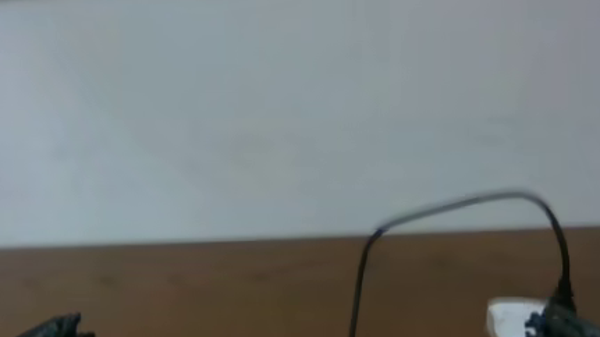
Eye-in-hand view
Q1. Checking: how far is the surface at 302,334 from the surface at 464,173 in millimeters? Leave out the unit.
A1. 315

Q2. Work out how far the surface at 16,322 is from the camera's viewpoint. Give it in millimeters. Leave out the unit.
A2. 503

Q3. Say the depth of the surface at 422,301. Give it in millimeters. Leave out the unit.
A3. 467

